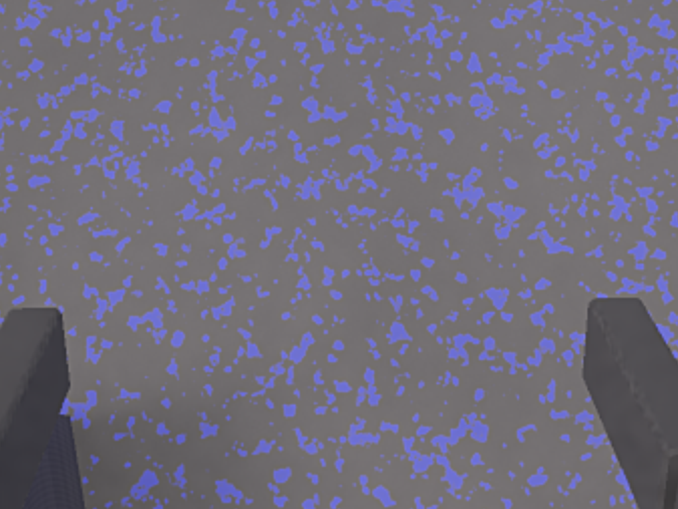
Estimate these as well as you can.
Seen from the camera, pixel (101,37) lies at a depth of 207mm.
The estimated distance from pixel (626,284) to pixel (131,419) is 92mm.
From the lens, pixel (97,477) is about 193mm away.
Measured from the camera, pixel (626,284) is 196mm away.
Pixel (97,477) and pixel (101,37) are 83mm apart.
From the lens, pixel (184,298) is about 198mm away.
